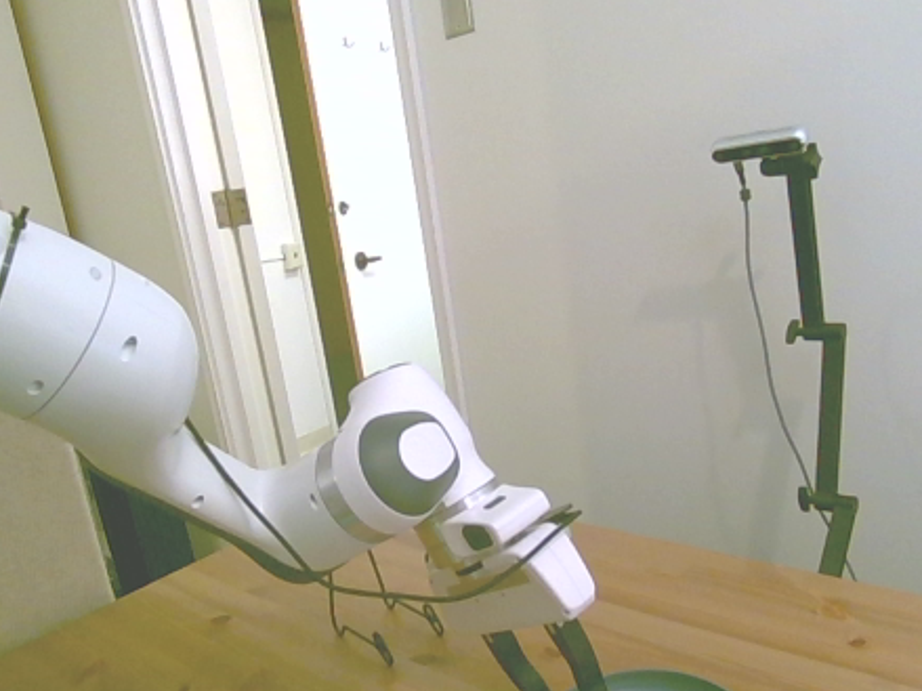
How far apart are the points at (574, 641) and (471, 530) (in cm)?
12.8
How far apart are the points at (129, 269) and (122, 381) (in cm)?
7.2
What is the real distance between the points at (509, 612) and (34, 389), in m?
0.422
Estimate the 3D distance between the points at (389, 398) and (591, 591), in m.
0.228
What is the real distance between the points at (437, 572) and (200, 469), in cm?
26.1
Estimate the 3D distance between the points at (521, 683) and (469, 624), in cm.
7.2
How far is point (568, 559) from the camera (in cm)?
66.6
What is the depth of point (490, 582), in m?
0.728
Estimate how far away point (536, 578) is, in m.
0.668
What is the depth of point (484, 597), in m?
0.741
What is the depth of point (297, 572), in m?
0.675
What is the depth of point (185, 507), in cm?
61.1
